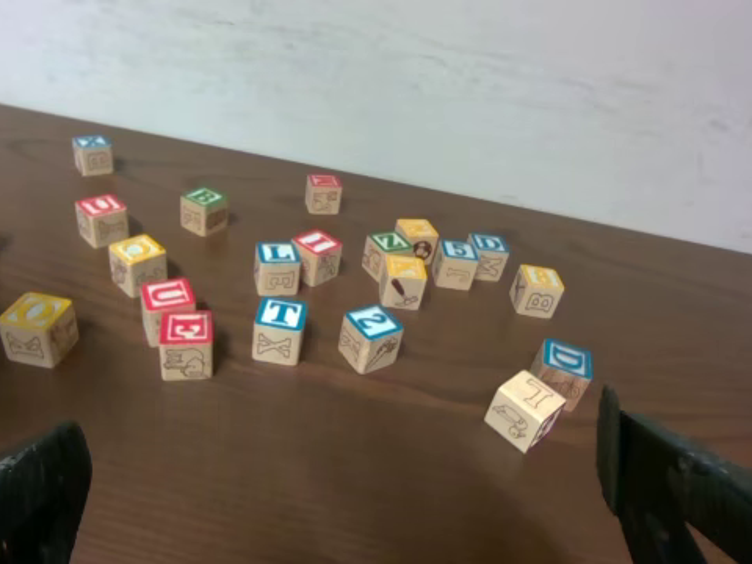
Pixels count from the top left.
**If the yellow block at pixel (x=35, y=312) tows the pale block at pixel (x=278, y=326) behind it, which way is the pair heading in the image, left or right?**
left

**If the wrist turned the camera away from the yellow block at pixel (x=35, y=312), would it be turning left or right?**
right

